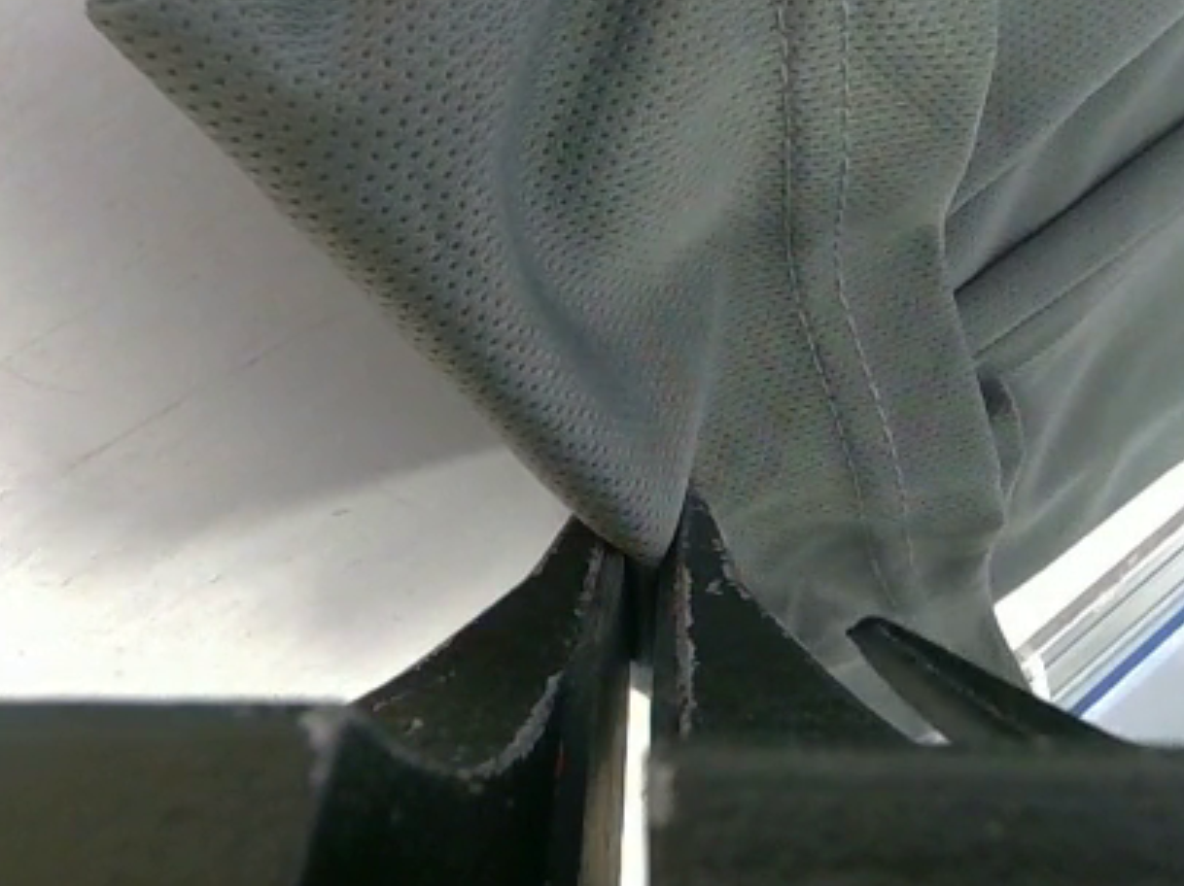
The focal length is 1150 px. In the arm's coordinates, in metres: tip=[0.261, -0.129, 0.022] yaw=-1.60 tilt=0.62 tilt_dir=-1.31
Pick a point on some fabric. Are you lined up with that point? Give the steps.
Fabric: pixel (864, 97)
Spot straight below the gripper: (590, 439)
Error right in the image ≈ 0.027 m
Error up in the image ≈ 0.052 m
Image right, in the arm's axes = (cos(yaw), sin(yaw)) = (cos(-1.60), sin(-1.60)) = (-0.029, -1.000)
Image up, in the arm's axes = (-sin(yaw), cos(yaw)) = (1.000, -0.029)
Move = error right × image right + error up × image up = 0.027 × (-0.029, -1.000) + 0.052 × (1.000, -0.029) = (0.051, -0.029) m
Target = tip + move = (0.261, -0.129) + (0.051, -0.029) = (0.312, -0.158) m
Distance to move = √(0.051² + (-0.029)²) = 0.059 m
Lined up (within 0.02 m)? 0.059 ≥ 0.02, so no
